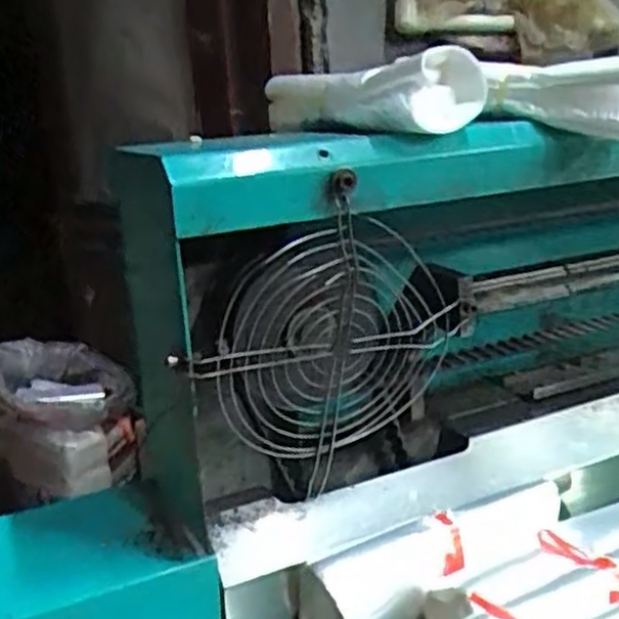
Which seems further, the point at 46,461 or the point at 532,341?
the point at 46,461

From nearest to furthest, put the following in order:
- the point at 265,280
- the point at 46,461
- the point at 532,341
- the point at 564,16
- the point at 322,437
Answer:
1. the point at 265,280
2. the point at 322,437
3. the point at 532,341
4. the point at 564,16
5. the point at 46,461

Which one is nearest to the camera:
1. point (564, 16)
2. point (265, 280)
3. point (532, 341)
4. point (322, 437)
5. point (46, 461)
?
point (265, 280)

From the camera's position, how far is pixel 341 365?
0.512m

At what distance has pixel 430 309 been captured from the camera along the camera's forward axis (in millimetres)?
541

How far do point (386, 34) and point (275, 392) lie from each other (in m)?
1.193

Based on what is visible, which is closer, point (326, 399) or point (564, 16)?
point (326, 399)

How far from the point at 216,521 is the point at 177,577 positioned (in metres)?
0.050

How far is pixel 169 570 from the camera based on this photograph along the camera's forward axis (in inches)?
19.68

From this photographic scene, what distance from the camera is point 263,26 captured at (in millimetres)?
1424

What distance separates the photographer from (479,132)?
0.533 m

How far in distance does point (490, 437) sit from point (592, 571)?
15.3 centimetres

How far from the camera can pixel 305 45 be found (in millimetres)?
1421

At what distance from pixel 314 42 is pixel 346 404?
1.015m

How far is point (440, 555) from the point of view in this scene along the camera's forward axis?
0.546 metres

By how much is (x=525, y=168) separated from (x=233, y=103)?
1.066 meters

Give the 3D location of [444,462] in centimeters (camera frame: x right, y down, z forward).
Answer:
(10.6, 12.1, 61.2)

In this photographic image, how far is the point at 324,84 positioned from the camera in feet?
1.871

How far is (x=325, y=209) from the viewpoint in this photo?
47.3 centimetres

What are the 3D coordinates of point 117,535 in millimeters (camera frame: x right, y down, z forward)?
(-133, 156, 537)

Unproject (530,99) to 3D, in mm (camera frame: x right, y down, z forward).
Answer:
(156, -148, 545)

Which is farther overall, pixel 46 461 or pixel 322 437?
pixel 46 461

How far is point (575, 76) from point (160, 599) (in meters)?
0.444
